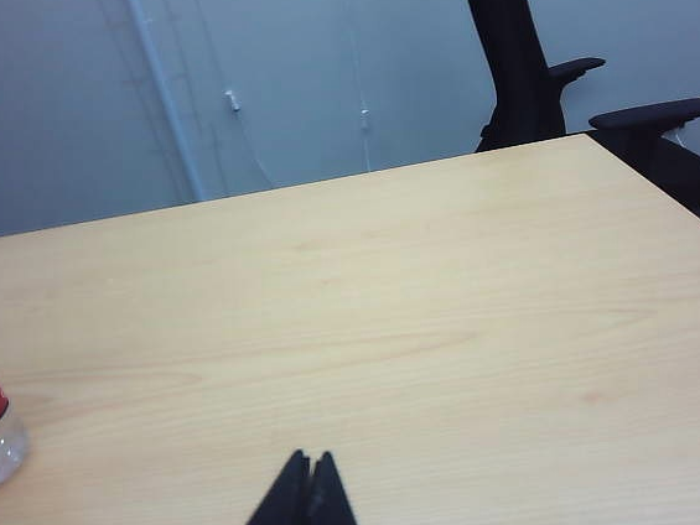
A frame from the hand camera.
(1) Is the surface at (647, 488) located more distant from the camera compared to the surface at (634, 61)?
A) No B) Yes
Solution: A) No
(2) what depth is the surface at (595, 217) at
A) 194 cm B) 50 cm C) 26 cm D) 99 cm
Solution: B) 50 cm
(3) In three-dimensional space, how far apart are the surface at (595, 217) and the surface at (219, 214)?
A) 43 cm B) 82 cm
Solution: A) 43 cm
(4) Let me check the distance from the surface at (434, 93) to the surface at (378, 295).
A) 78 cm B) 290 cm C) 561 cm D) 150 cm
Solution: D) 150 cm
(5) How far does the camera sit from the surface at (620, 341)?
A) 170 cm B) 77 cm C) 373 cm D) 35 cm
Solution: D) 35 cm
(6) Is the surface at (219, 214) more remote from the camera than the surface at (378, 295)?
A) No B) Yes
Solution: B) Yes
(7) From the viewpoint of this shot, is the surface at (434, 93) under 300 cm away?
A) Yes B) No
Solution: A) Yes
